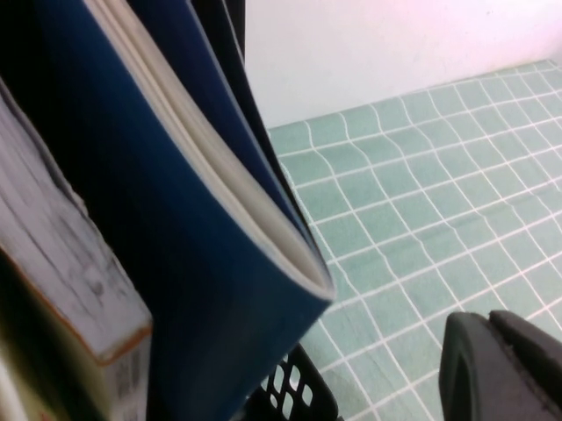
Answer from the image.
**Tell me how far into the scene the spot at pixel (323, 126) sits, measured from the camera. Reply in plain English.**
The spot at pixel (323, 126) sits about 23.2 inches away.

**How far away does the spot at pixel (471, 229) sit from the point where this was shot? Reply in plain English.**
Estimated at 22.7 inches.

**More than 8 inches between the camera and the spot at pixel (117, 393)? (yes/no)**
No

